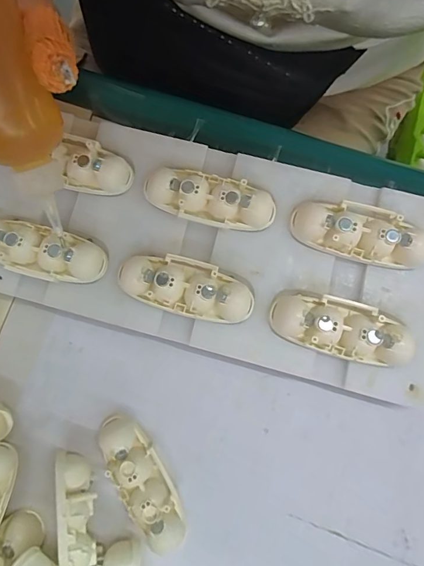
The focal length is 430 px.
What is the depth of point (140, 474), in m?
0.196
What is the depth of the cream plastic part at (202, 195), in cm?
20.9
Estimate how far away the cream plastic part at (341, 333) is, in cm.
19.3
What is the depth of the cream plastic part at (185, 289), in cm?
20.1
